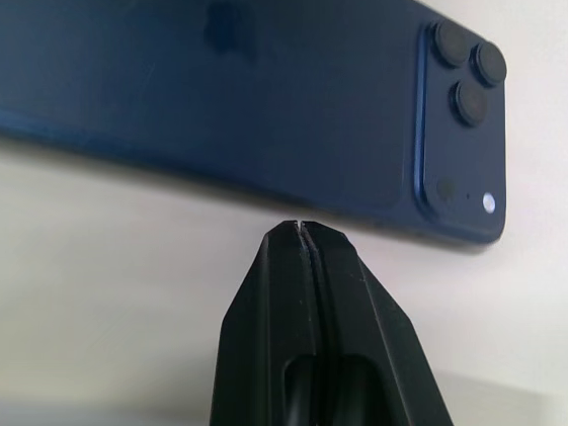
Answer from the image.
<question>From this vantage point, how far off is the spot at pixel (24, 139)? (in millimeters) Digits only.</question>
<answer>80</answer>
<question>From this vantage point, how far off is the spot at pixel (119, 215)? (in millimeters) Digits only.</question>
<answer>89</answer>
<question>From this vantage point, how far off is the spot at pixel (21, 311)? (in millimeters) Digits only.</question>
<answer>77</answer>
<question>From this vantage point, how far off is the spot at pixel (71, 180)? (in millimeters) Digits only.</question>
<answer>84</answer>
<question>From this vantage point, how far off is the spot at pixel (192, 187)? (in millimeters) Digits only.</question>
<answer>96</answer>
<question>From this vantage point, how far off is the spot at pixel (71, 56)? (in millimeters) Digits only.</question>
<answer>85</answer>
